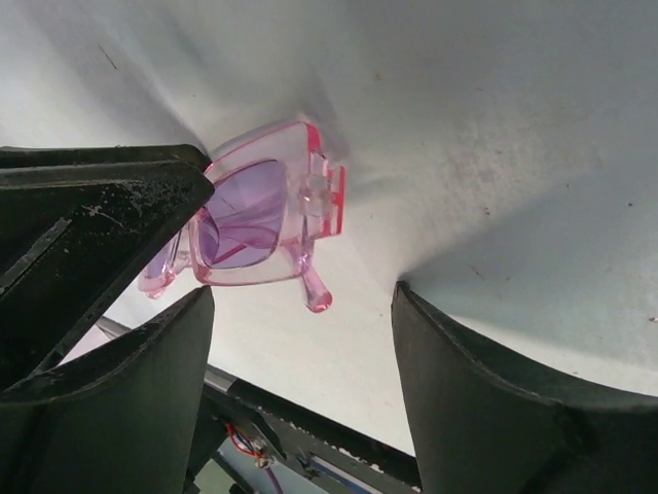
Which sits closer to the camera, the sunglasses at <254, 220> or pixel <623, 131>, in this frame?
The closer one is pixel <623, 131>.
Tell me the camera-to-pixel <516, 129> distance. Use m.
Around 0.091 metres.
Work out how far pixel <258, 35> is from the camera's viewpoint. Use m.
About 0.113 metres.
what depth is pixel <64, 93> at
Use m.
I'd estimate 0.202 metres.
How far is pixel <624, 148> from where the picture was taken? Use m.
Looks like 0.082 metres.
